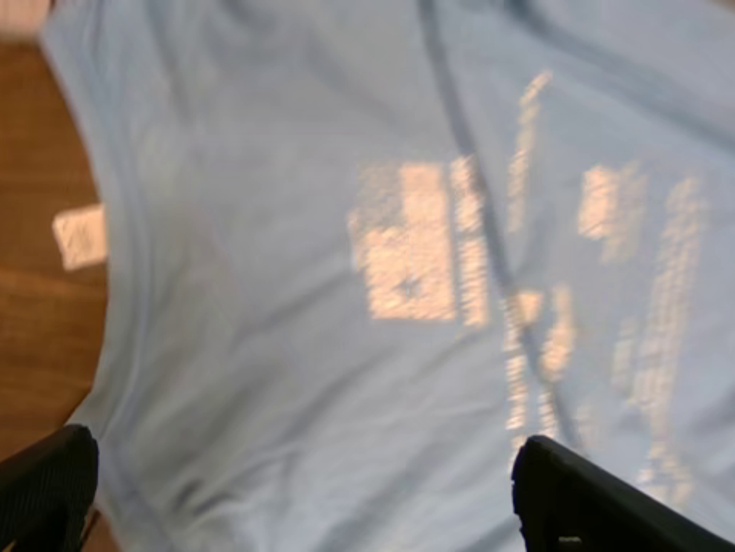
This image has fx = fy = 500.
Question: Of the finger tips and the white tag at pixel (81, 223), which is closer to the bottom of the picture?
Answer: The finger tips

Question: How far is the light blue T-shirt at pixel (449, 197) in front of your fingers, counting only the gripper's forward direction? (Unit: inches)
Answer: 8.2

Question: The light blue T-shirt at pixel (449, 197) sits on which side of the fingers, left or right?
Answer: right

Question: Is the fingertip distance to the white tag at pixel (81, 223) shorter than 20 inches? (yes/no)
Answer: Yes

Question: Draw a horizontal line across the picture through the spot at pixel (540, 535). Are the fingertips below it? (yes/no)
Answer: No

